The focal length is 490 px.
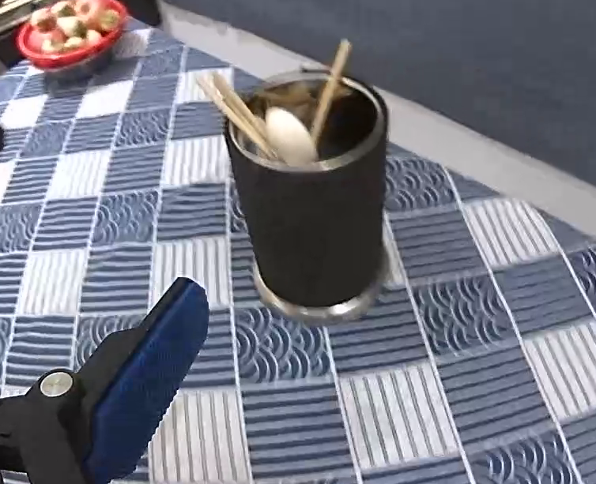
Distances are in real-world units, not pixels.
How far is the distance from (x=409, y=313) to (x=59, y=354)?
305 mm

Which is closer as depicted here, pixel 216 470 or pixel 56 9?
pixel 216 470

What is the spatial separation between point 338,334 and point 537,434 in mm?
171

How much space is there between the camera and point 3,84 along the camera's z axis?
0.690 metres

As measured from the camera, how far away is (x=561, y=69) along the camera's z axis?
36.9 cm

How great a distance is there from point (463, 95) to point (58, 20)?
57.7 cm

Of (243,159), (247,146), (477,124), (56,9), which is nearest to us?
(243,159)

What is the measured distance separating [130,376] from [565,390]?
0.340 m

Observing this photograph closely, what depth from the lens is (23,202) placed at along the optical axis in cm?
50.9

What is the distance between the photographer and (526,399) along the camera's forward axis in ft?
1.064

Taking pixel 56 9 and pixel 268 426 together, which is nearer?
pixel 268 426

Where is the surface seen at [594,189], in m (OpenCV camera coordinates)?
(0.297, -0.044, 0.426)

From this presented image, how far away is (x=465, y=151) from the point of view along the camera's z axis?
49.6 cm

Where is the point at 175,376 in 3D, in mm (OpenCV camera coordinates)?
(-29, 31, 107)

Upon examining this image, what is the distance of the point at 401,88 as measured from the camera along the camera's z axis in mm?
537

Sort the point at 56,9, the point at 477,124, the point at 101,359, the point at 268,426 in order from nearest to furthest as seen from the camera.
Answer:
the point at 101,359 < the point at 268,426 < the point at 477,124 < the point at 56,9

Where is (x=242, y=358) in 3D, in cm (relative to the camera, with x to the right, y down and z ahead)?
(-4.6, 9.2, 37.7)

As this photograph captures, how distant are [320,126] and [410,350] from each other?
0.183 m

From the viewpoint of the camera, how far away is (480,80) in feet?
1.460

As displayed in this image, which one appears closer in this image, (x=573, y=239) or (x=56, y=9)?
(x=573, y=239)

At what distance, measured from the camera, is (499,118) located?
0.462m

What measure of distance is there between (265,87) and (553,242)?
0.293 metres

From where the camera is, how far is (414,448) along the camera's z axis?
1.041 feet
